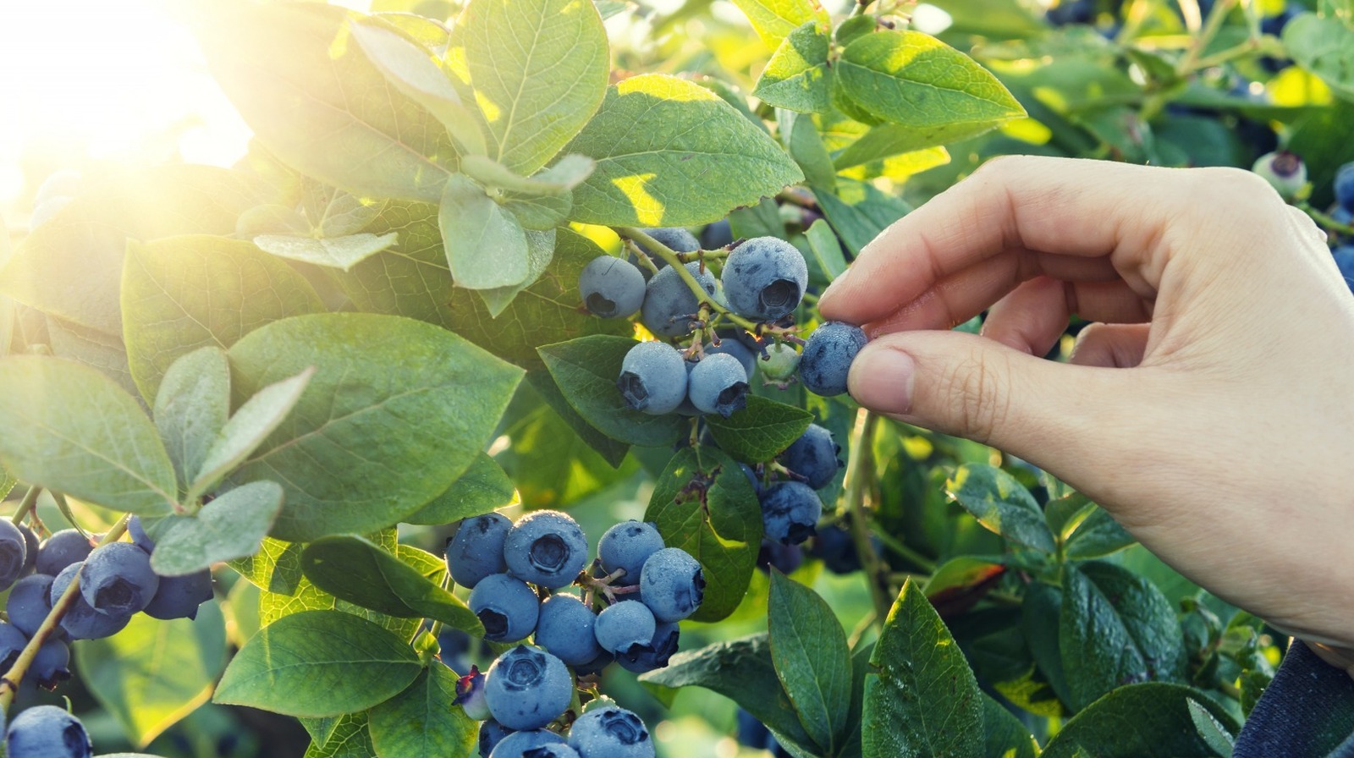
Prompt: Which is further into the scene, the point at (773, 302) or the green leaf at (369, 416)?
A) the green leaf at (369, 416)
B) the point at (773, 302)
Response: B

Prompt: Could you work out the distance between the green leaf at (369, 416) and the blueberry at (527, 688)?
A) 6cm
B) 2cm
C) 3cm
D) 12cm
Response: A

Prompt: Please tell me the depth of the blueberry at (527, 688) as seen from the camera.
A) 8cm
B) 25cm
C) 44cm
D) 14cm
Response: B

